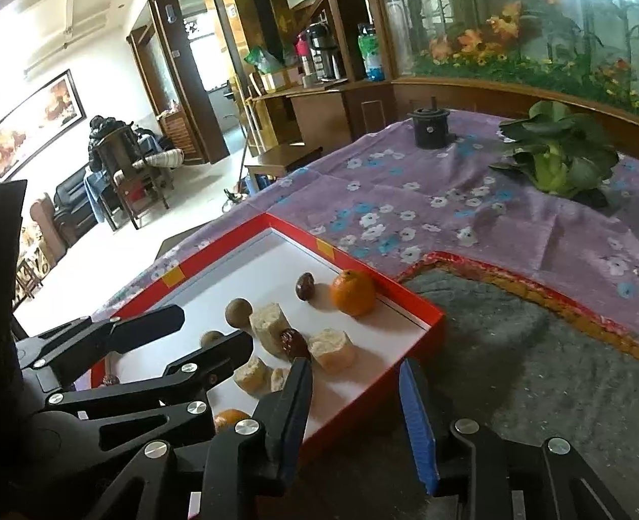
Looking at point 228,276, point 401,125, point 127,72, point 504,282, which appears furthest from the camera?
point 127,72

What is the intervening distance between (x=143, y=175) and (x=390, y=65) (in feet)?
8.077

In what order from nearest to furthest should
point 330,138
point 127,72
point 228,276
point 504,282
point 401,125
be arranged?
point 504,282
point 228,276
point 401,125
point 330,138
point 127,72

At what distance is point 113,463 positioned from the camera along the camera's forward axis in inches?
2.34

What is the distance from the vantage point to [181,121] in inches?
134.36

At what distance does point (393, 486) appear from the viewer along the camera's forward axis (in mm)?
132

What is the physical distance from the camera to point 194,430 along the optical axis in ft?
0.281

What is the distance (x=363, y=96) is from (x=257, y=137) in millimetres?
992

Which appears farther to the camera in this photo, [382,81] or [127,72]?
[127,72]

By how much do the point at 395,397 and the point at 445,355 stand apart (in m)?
0.046

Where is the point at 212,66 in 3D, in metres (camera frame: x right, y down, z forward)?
(-1.510, -2.655, 3.484)

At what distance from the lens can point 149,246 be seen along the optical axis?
2.289m

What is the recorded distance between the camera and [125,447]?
2.59 inches

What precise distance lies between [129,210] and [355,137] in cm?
252.1

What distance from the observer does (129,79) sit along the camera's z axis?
3.342m

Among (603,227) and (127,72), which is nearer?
(603,227)

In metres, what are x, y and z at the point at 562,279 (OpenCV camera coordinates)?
(0.198, 0.012, 0.198)

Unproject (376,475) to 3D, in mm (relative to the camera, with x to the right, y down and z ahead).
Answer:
(29, 118, 140)

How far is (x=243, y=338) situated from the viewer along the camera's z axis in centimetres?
15.2

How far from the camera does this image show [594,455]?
99 millimetres

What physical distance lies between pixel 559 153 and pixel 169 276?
1.527ft

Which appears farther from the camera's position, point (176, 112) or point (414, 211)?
point (176, 112)

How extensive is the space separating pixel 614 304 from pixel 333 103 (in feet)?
4.958
